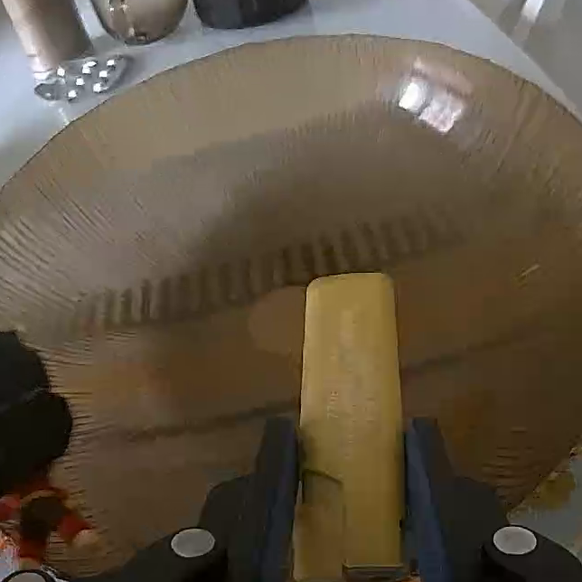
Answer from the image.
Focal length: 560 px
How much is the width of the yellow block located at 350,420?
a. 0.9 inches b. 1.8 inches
a
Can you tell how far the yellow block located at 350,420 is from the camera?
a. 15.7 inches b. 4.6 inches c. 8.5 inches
b
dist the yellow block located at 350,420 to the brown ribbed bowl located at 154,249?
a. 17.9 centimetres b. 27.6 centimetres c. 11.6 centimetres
a
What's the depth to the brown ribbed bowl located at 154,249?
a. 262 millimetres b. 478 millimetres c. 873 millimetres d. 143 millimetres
a
